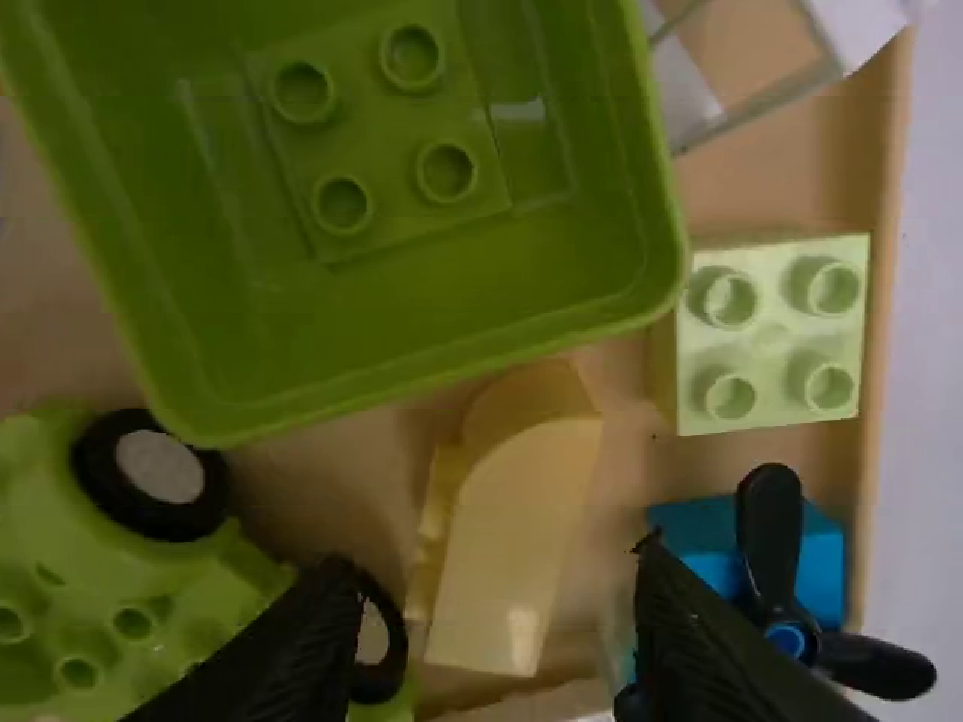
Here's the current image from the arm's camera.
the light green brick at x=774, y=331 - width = 3.2 cm
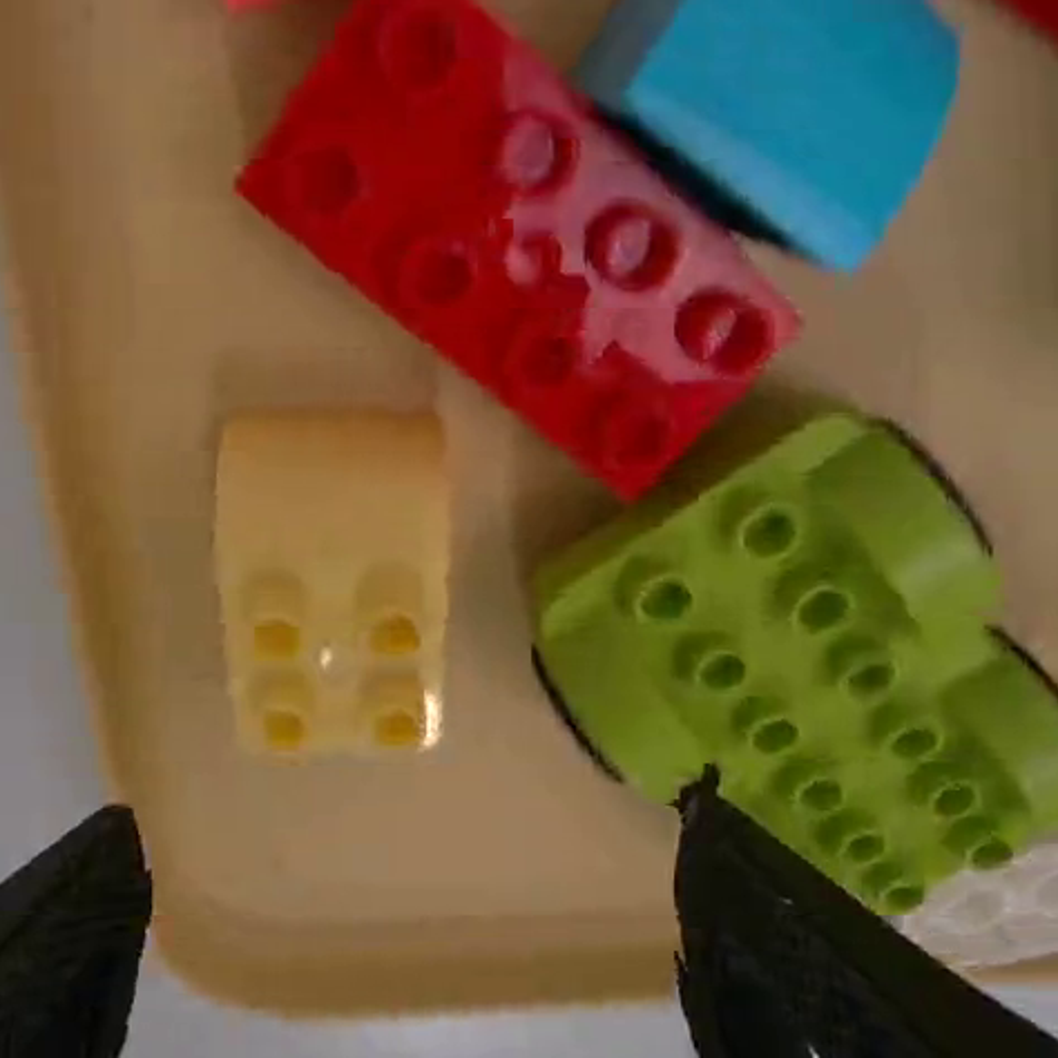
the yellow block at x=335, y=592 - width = 3.4 cm
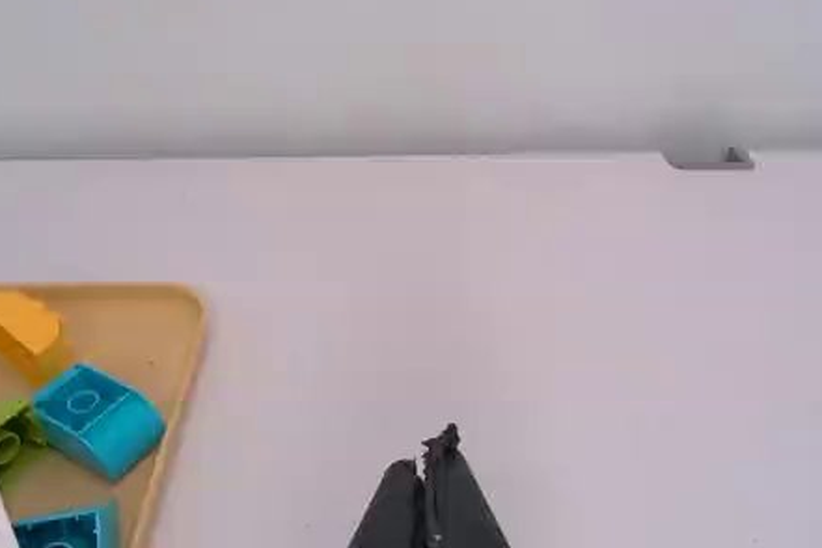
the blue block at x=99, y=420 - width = 3.8 cm
